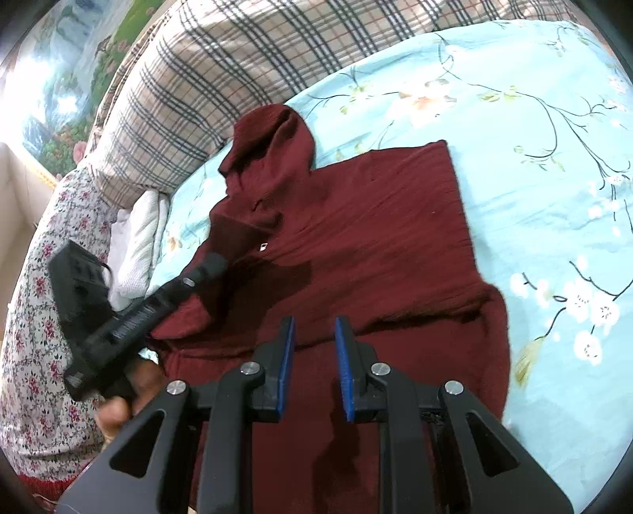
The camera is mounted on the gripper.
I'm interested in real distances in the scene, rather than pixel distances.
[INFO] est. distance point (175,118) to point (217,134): 4.5 inches
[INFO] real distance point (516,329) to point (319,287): 5.9 inches
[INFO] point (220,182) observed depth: 18.7 inches
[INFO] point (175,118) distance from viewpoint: 16.5 inches
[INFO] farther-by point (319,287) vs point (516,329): 3.8 inches
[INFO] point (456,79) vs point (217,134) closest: point (456,79)
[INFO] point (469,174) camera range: 6.8 inches
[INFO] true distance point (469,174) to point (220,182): 18.2 inches
